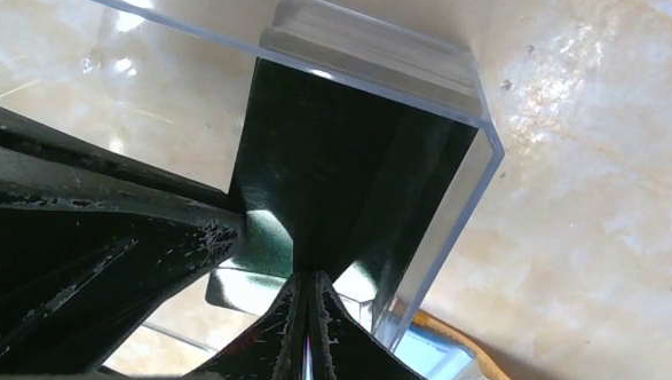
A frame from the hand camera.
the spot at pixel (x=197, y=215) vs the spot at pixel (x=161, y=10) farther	The spot at pixel (x=161, y=10)
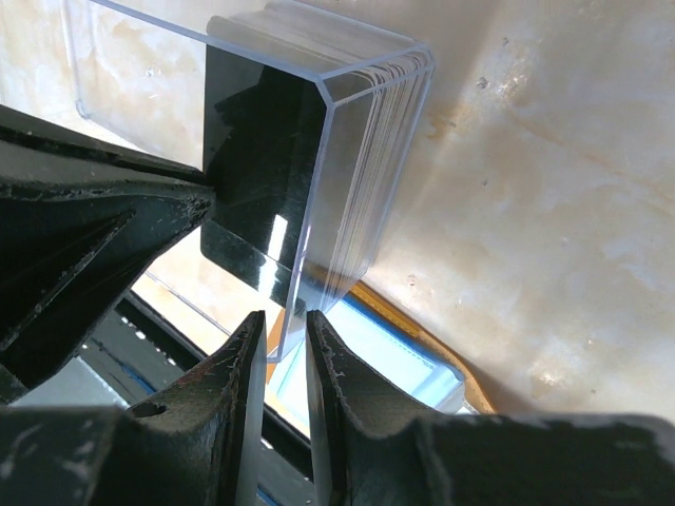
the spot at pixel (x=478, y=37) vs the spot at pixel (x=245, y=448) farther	The spot at pixel (x=478, y=37)
